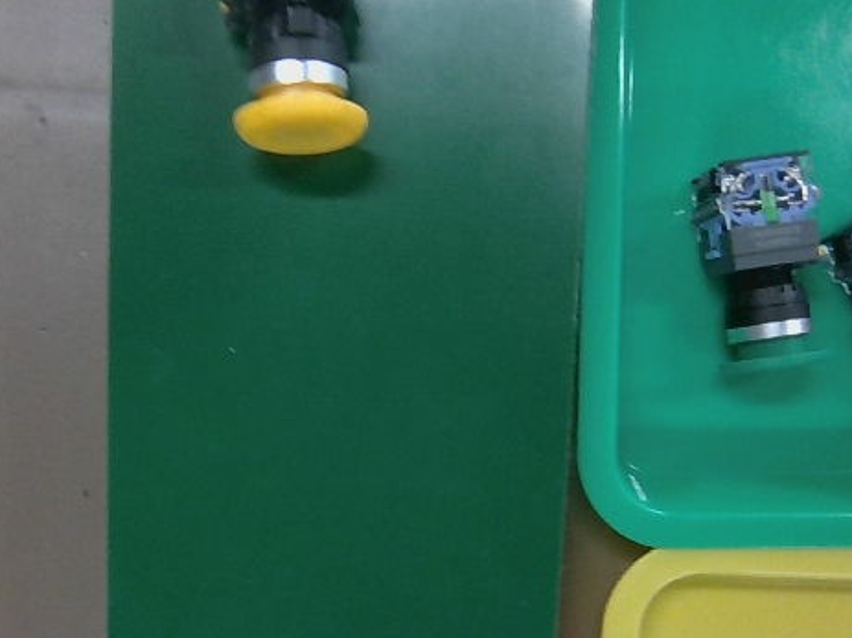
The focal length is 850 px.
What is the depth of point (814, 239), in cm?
31.0
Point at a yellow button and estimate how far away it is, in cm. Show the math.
Location: (300, 118)
Opposite edges: (234, 119), (367, 119)
Apparent size = 367 - 234 = 133 px
Actual size: about 3.9 cm
Depth = focal length * actual size / apparent size = 850 * 3.9 / 133 = 24.9 cm
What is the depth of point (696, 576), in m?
0.329
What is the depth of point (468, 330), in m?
0.270
